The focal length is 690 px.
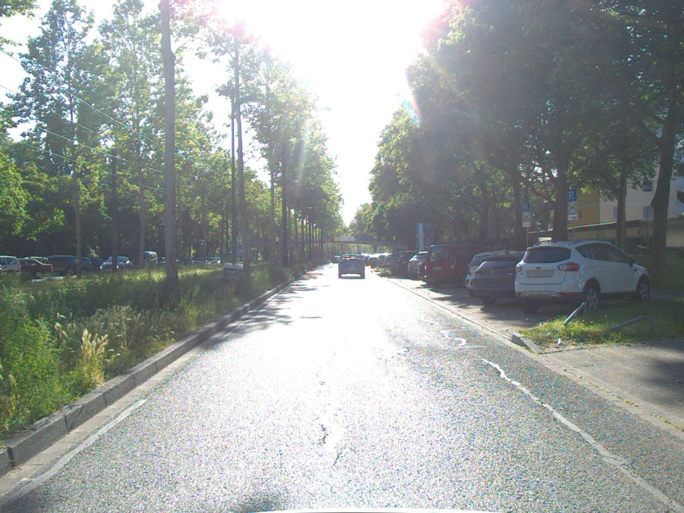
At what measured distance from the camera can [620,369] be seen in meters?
9.12

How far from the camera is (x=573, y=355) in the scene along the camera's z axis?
10545 mm

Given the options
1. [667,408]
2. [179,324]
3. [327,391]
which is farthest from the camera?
[179,324]

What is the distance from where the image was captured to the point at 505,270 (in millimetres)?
18867

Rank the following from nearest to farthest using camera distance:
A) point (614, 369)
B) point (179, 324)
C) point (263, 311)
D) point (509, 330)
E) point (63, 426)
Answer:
point (63, 426) → point (614, 369) → point (179, 324) → point (509, 330) → point (263, 311)

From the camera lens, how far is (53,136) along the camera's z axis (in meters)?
37.2

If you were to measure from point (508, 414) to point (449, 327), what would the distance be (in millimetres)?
7742

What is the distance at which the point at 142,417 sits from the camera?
6508 millimetres

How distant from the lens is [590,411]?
703cm

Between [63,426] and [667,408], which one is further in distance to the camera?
[667,408]

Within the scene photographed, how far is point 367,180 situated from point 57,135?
33.1m

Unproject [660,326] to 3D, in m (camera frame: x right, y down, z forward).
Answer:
(5.46, 1.14, 11.78)

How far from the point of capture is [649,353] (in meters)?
10.1

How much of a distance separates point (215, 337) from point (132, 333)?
2541 mm

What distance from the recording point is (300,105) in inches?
1510

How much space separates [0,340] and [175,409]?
175 centimetres

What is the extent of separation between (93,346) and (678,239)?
201ft

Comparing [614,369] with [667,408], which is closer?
[667,408]

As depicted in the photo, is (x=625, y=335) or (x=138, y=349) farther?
(x=625, y=335)

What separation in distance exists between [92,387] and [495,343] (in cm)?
728

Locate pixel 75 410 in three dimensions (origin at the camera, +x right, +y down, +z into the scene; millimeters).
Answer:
(-2414, 1324, 6281)

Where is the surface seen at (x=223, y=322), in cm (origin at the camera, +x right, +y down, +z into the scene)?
(-242, 130, 1418)

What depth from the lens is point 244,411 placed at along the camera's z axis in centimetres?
680
